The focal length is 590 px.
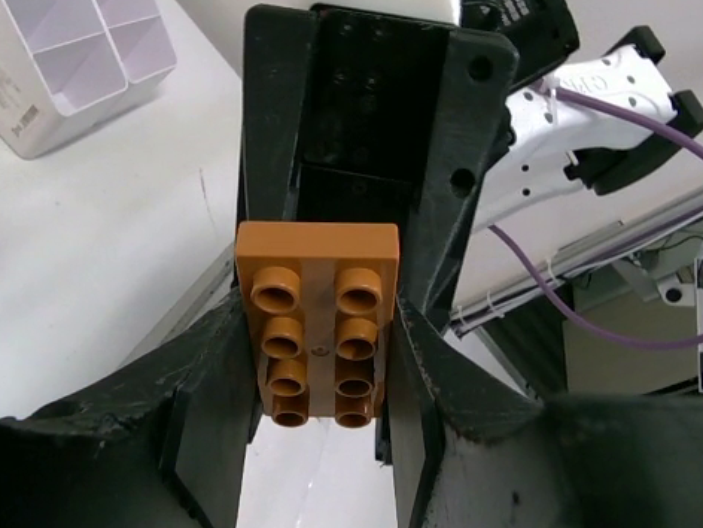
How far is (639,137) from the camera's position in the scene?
1.460 ft

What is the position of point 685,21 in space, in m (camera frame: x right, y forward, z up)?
(0.399, 0.684, 0.289)

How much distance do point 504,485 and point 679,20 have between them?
80.1cm

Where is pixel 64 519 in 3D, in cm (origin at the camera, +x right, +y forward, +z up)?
(-2.6, 5.3, -2.3)

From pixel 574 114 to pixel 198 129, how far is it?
0.47 metres

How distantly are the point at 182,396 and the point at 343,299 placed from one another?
45 millimetres

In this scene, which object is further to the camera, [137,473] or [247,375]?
[247,375]

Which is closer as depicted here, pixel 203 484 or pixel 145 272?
pixel 203 484

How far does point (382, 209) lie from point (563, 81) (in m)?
0.25

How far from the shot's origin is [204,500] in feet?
0.30

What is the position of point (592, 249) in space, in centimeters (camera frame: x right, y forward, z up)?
(34.8, 84.8, 2.1)

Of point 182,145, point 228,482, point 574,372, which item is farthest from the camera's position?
point 574,372

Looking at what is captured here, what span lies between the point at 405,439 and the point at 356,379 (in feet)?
0.13

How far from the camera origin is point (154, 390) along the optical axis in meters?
0.08

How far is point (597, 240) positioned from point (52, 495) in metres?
0.88

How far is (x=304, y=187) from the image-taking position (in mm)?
198

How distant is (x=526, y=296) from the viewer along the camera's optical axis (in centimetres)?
91.0

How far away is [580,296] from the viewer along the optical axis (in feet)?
14.61

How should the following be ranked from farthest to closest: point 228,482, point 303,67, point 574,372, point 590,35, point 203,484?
point 574,372, point 590,35, point 303,67, point 228,482, point 203,484

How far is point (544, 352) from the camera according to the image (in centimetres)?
403.3

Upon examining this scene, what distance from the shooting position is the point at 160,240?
0.57 metres

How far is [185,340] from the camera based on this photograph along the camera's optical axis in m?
0.11

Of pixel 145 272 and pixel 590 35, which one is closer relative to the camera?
pixel 145 272
